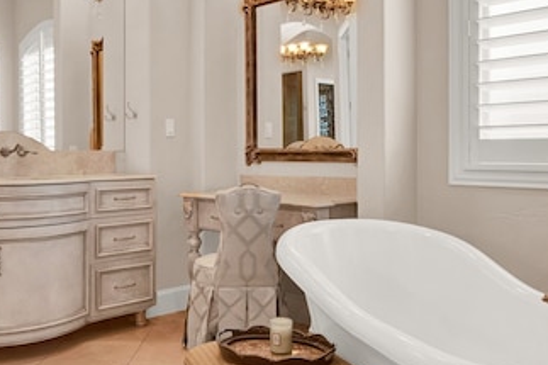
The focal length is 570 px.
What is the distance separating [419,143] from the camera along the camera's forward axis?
120 inches

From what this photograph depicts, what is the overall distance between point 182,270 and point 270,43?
1690 mm

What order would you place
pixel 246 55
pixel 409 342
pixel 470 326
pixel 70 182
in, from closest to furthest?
pixel 409 342, pixel 470 326, pixel 70 182, pixel 246 55

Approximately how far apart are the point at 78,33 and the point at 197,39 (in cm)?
80

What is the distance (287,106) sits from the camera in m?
3.77

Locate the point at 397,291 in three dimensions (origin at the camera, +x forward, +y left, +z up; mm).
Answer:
(2406, -510, -450)

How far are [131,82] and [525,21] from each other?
98.1 inches

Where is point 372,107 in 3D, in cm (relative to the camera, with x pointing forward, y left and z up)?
(292, -49, 38)

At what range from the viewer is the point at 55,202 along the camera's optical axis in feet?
10.1

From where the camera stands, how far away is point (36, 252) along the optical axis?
2.99m

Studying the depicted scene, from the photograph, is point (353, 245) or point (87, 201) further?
point (87, 201)

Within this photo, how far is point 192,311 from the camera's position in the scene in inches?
119

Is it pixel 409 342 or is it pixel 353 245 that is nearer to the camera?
pixel 409 342

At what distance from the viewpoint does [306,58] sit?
12.0 feet

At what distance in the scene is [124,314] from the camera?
11.7 feet

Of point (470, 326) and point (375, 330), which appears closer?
point (375, 330)

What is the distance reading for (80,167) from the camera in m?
3.72

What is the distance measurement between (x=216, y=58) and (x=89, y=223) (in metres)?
1.51

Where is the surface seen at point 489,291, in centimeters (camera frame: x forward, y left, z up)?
(213, -78, -40)

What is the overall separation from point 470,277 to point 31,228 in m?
2.16

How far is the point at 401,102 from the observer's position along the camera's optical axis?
295 cm

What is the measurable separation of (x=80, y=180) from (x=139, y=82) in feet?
3.20

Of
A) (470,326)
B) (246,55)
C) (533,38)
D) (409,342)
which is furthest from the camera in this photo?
(246,55)
